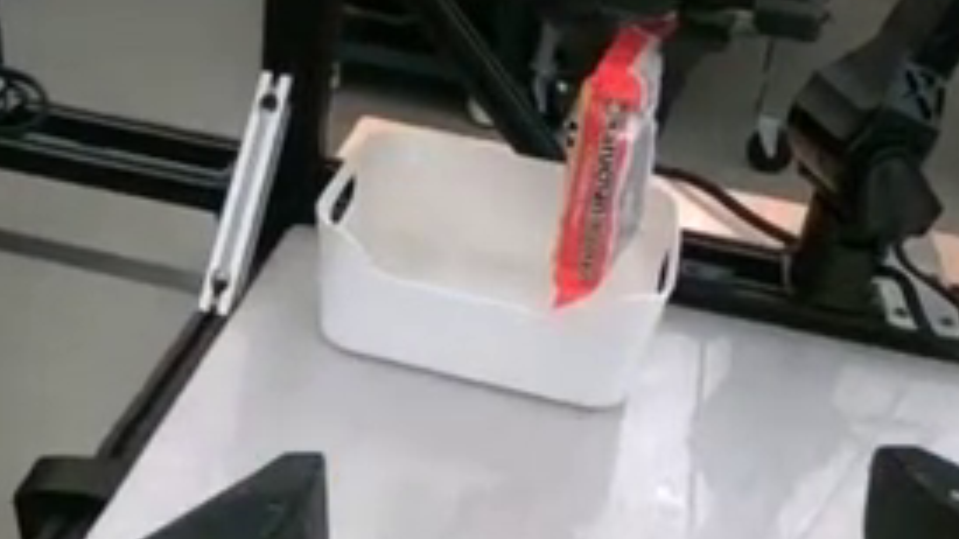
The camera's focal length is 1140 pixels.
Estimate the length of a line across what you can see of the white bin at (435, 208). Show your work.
Physical span ≈ 18.5 cm
Edges: (318, 223), (662, 304)
Apparent span = sqrt((662 - 318)^2 + (304 - 223)^2) = 353 px
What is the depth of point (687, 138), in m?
2.763
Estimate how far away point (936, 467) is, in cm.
9.9
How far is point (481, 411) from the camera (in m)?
0.614
